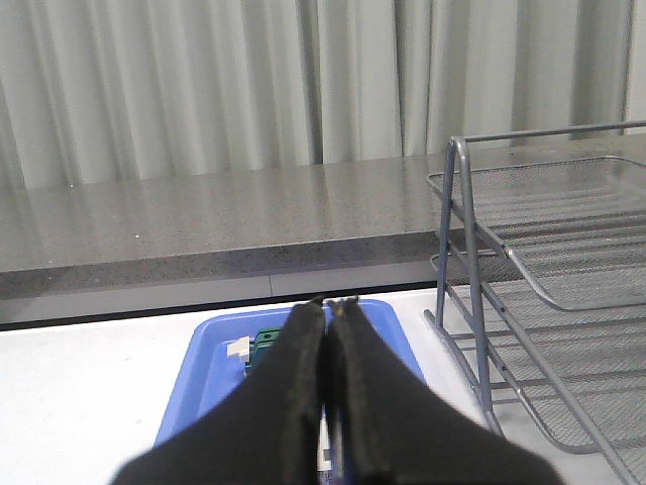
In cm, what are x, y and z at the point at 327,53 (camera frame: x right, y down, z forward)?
(0.9, -39.8, 118.3)

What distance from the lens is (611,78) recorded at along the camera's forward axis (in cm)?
123.4

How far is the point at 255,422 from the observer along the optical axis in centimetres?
6.9

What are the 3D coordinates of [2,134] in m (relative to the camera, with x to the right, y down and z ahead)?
(-0.798, -0.211, 1.239)

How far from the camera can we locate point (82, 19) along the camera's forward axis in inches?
45.56

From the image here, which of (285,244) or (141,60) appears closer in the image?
(285,244)

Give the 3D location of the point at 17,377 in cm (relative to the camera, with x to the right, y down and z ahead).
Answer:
(-38.9, 19.9, 63.3)

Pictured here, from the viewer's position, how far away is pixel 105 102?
4.026ft

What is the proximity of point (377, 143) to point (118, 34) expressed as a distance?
0.656m

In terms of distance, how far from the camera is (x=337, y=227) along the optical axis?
0.794 meters

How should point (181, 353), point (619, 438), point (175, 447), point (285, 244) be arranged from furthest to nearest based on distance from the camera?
point (285, 244)
point (181, 353)
point (619, 438)
point (175, 447)

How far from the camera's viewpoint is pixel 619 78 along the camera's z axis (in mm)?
1224

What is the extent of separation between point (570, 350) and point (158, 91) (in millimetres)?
1050

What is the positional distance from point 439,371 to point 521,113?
93.3cm

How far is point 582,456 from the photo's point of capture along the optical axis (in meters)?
0.439

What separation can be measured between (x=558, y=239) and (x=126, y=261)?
57.7 centimetres

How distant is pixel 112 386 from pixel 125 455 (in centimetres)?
12.9

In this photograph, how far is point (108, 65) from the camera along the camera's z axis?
118.0cm

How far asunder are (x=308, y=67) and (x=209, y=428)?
1.201 meters

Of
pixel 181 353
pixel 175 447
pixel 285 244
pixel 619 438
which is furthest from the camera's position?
pixel 285 244

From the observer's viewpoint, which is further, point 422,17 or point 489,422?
point 422,17

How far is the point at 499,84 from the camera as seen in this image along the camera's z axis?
1236 mm
